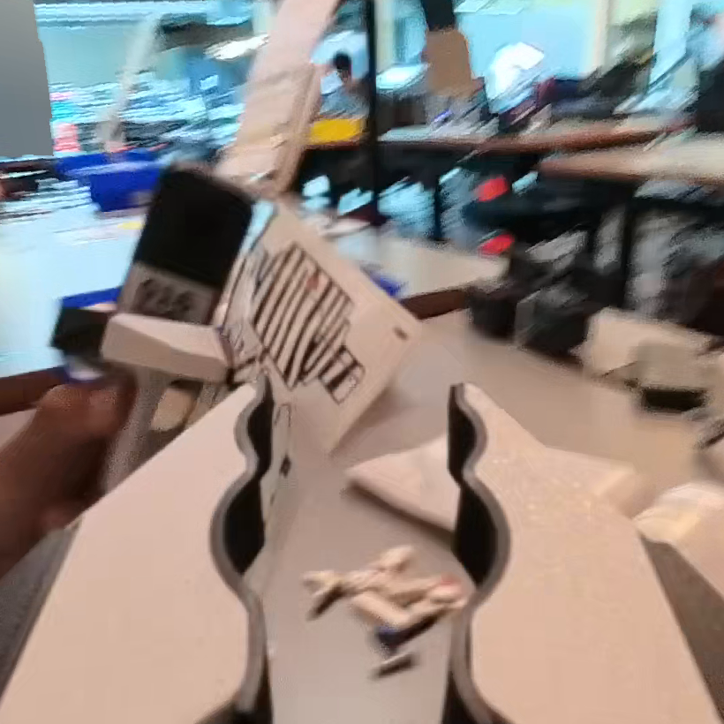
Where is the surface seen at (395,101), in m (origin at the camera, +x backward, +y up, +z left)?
(-4.938, 1.651, -0.233)

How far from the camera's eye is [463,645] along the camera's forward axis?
0.075m

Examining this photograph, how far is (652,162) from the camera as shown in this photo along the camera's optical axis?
2187 millimetres

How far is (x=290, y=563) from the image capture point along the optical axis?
451 mm

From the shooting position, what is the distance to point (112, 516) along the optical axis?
94 mm

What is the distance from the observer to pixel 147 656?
0.237 feet

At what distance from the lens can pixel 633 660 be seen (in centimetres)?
7.2

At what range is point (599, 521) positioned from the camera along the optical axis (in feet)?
0.306

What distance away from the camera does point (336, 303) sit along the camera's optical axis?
0.159 metres

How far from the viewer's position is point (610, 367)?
73.8 cm
